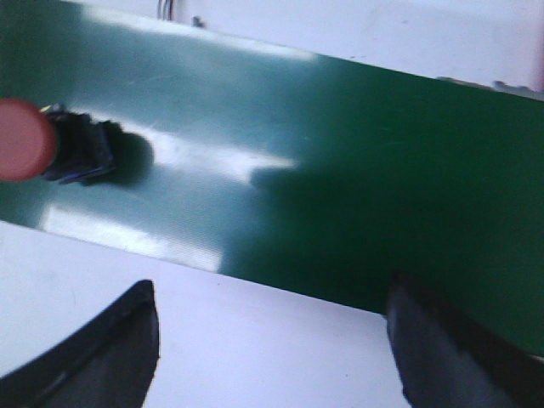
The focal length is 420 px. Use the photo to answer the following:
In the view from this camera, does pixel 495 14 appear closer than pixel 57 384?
No

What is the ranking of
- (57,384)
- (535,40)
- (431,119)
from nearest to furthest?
1. (57,384)
2. (431,119)
3. (535,40)

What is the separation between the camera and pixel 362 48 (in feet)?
1.053

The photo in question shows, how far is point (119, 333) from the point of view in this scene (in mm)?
86

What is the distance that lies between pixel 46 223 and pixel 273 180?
0.144m

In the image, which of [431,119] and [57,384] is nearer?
[57,384]

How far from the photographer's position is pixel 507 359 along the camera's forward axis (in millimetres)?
73

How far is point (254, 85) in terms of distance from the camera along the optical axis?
0.838 ft

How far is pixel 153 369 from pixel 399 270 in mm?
186

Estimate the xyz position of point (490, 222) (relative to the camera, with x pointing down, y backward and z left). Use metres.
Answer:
(0.017, -0.256, -0.134)

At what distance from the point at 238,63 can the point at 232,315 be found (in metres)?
0.194

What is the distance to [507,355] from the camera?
7.5 centimetres

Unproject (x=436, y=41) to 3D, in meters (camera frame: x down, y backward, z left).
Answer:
(-0.116, -0.320, -0.127)

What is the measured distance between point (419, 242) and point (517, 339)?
0.277 ft

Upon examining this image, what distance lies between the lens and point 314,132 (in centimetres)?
25.6

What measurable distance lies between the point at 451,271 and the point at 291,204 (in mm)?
106

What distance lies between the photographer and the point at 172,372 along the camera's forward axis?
338mm

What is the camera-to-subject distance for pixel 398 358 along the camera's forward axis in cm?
10.9

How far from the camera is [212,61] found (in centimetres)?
25.5

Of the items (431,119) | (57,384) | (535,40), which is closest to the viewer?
(57,384)

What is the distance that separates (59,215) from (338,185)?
0.573ft

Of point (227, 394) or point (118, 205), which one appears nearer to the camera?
point (118, 205)

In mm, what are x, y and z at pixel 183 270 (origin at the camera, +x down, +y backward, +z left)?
(61, -334, 69)
